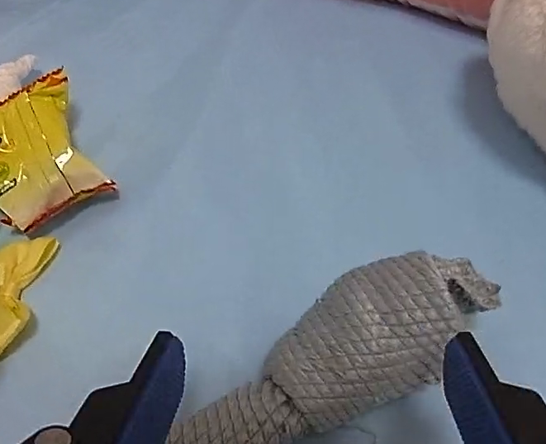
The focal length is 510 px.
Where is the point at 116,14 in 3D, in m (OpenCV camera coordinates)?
(-0.114, -0.147, 0.333)

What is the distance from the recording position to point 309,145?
22.8cm

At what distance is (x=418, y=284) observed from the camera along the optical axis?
5.69 inches

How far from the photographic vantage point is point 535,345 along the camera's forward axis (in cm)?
15.7

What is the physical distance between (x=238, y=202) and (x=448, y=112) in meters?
0.117

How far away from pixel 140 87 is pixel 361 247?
0.155 m

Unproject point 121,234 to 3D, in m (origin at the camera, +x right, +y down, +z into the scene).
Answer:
(-0.061, 0.005, 0.199)

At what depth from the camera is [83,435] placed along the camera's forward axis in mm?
82

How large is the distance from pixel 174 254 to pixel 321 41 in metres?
0.165

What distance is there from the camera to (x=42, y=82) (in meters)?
0.230

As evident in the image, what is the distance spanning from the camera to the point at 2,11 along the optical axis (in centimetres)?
36.2

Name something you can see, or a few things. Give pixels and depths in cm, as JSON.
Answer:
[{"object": "grey quilted cloth", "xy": [339, 350], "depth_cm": 14.1}]

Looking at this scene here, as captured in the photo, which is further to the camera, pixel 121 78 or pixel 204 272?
pixel 121 78

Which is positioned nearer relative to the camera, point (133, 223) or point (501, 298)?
point (501, 298)

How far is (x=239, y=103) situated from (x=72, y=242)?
108 mm

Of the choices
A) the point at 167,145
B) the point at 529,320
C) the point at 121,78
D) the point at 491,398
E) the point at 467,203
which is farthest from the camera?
the point at 121,78

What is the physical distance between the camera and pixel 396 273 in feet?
0.487

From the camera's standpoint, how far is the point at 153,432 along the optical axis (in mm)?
98
